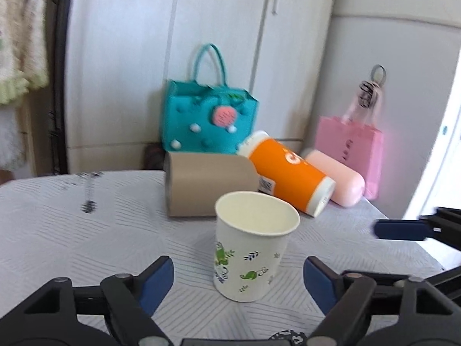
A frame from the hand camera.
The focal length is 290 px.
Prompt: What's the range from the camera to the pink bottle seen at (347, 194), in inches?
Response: 16.3 in.

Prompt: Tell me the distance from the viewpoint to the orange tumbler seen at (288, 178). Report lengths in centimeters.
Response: 37.9 cm.

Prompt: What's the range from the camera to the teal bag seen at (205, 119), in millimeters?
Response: 837 mm.

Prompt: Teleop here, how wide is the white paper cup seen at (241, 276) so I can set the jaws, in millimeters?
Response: 56 mm.

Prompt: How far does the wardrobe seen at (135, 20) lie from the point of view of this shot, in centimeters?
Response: 75.3 cm.

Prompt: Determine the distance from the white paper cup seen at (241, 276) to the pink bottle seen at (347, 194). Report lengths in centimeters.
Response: 26.3 cm.

